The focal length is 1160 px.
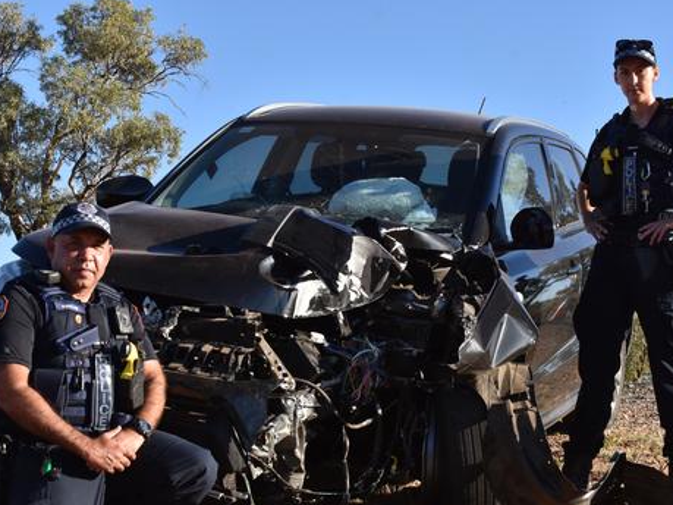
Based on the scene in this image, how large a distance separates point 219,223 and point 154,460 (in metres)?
1.31

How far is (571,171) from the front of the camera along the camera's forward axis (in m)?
7.29

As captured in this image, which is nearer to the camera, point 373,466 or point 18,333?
point 18,333

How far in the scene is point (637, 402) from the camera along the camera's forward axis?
9.31 metres

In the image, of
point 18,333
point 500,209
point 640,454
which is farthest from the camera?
point 640,454

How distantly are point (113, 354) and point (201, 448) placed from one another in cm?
44

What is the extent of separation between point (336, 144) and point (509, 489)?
7.30 feet

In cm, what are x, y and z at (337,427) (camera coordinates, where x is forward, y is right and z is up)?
(446, 1, -67)

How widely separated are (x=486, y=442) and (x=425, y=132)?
1997 millimetres

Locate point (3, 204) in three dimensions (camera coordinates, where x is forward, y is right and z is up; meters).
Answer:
(26.15, -7.45, 1.07)

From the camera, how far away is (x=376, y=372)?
4341 millimetres

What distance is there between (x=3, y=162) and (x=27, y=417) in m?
23.0

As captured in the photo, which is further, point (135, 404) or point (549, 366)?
point (549, 366)

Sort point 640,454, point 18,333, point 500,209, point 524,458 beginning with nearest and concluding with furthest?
point 18,333
point 524,458
point 500,209
point 640,454

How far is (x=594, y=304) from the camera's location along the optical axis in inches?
201

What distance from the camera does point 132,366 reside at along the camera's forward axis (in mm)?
3621

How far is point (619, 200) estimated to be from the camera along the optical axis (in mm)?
5040

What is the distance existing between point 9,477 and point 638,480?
267 centimetres

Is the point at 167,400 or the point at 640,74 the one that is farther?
the point at 640,74

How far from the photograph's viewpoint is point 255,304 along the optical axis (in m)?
4.11

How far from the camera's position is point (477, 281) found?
459cm

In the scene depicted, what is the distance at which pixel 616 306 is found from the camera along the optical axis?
16.6ft

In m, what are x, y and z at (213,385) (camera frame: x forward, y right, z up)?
(3.89, -0.41, -0.44)
